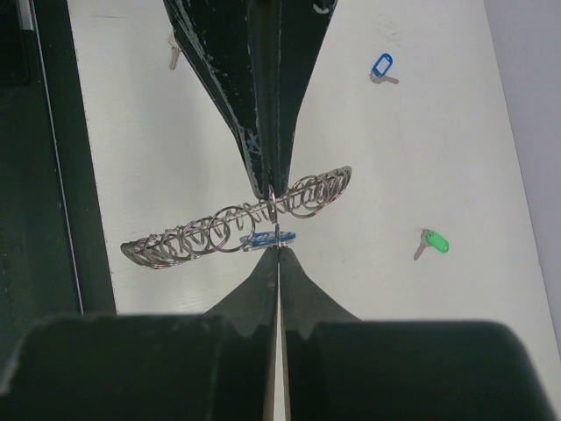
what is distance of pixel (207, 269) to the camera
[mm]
~429 millimetres
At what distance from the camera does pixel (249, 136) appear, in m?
~0.120 metres
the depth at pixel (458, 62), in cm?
~60.4 centimetres
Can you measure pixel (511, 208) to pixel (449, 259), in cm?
~17.3 centimetres
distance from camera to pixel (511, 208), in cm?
~61.1 centimetres
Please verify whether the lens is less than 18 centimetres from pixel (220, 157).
No
